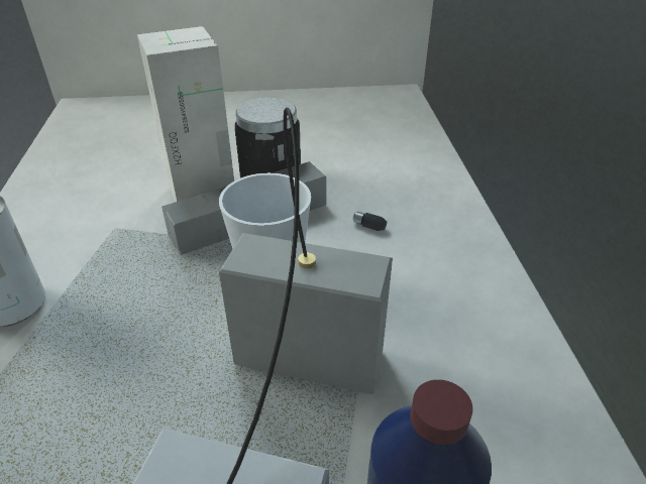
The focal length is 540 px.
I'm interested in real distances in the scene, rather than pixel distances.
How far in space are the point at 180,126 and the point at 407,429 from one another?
1.449 ft

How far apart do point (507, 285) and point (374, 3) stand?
21.82 inches

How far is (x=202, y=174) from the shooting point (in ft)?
2.14

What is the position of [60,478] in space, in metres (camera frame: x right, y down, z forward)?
(-0.200, 0.180, 0.413)

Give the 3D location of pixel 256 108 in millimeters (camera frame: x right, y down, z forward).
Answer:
(-82, -166, 673)

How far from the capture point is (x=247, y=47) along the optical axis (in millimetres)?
920

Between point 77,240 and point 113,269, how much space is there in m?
0.08

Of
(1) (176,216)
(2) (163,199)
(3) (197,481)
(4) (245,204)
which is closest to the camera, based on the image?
(3) (197,481)

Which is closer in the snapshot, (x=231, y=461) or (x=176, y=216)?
(x=231, y=461)

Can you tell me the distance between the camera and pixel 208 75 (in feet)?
1.92

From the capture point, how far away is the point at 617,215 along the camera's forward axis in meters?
1.88

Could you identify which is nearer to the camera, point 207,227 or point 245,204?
point 245,204

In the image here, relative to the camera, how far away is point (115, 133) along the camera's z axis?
2.768 ft

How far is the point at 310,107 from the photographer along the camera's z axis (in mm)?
916

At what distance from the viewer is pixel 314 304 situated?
0.42 metres

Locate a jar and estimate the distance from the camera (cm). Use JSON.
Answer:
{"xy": [263, 135], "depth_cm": 65.2}

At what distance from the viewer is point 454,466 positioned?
278 millimetres

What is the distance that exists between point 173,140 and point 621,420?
1199 millimetres

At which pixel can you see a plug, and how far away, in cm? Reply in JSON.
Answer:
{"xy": [369, 221], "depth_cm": 64.3}

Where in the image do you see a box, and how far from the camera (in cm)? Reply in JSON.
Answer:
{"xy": [189, 109], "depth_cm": 59.9}
